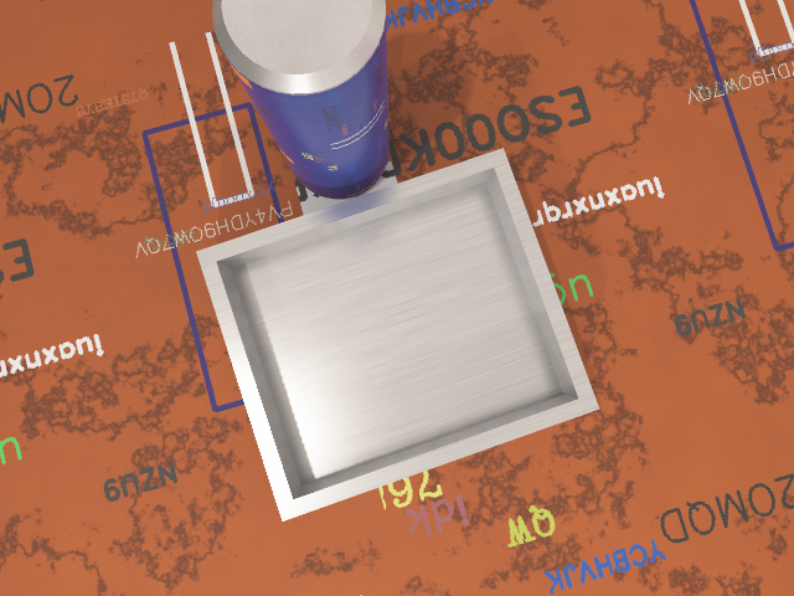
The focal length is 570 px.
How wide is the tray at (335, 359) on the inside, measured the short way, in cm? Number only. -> 11.5
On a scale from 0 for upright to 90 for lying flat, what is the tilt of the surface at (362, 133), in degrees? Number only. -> 0
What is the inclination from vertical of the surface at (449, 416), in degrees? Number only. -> 90
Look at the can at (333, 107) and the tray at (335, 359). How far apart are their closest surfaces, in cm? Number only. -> 0.8
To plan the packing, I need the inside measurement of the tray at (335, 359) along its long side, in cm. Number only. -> 13.9
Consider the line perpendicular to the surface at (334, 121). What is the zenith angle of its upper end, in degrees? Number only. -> 90
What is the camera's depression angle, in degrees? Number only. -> 85
